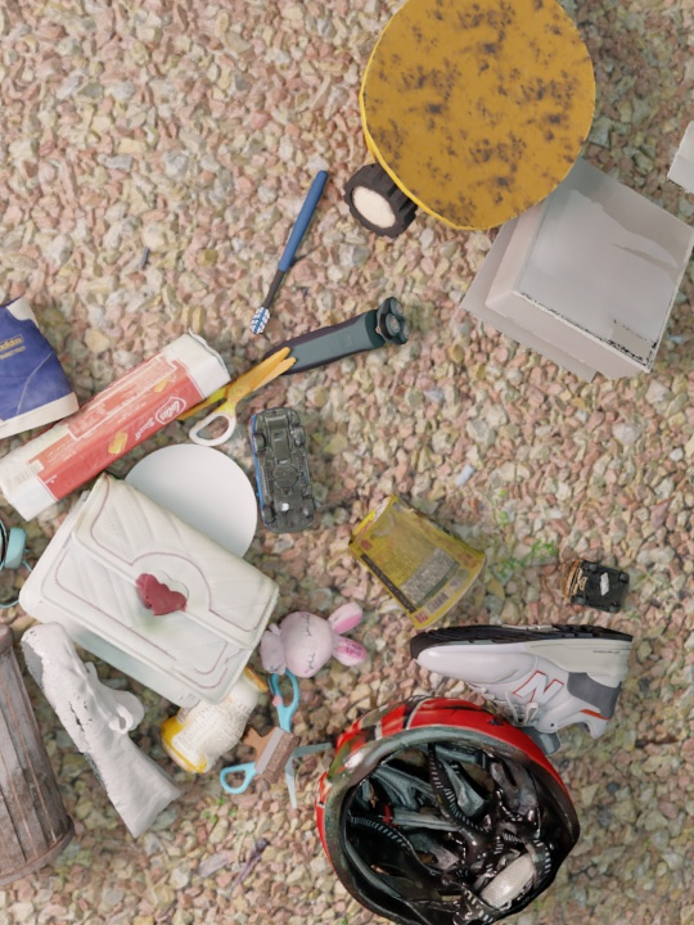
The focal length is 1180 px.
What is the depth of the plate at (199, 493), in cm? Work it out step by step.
Opposite edges: (134, 464), (251, 543)
Real span parallel to the image plane ~ 13.3 cm
Span in pixels = sqrt((251 - 134)**2 + (543 - 464)**2) = 141 px
Distance from the camera = focal length * real span / span in pixels = 1180 * 13.3 / 141 = 111.3 cm
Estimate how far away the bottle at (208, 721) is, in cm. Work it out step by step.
Opposite edges: (168, 754), (267, 687)
Real span parallel to the image plane ~ 11.2 cm
Span in pixels = sqrt((267 - 168)**2 + (754 - 687)**2) = 120 px
Distance from the camera = focal length * real span / span in pixels = 1180 * 11.2 / 120 = 110.1 cm
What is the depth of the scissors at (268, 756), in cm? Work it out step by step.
Opposite edges: (292, 674), (231, 794)
Real span parallel to the image plane ~ 12.9 cm
Span in pixels = sqrt((292 - 231)**2 + (794 - 674)**2) = 135 px
Distance from the camera = focal length * real span / span in pixels = 1180 * 12.9 / 135 = 112.8 cm
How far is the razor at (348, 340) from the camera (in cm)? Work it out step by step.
Opposite edges: (286, 370), (406, 319)
Real span parallel to the image plane ~ 12.3 cm
Span in pixels = sqrt((406 - 286)**2 + (370 - 319)**2) = 130 px
Distance from the camera = focal length * real span / span in pixels = 1180 * 12.3 / 130 = 111.6 cm
